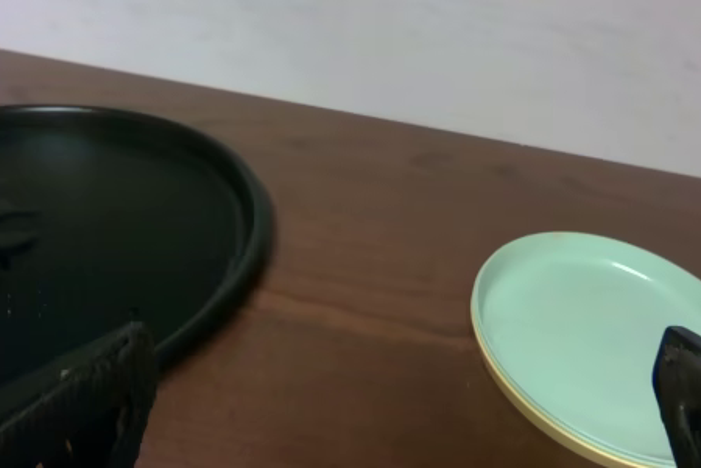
Query: how far left-right is the round tray seen at (89, 212) relative to the hand
Result: 9.3 inches left
Query: Is the top plate seen at (581, 297) rightward of where the gripper currently is?
Result: yep
Query: Estimate depth: the round tray seen at (89, 212).
Result: 15.0 inches
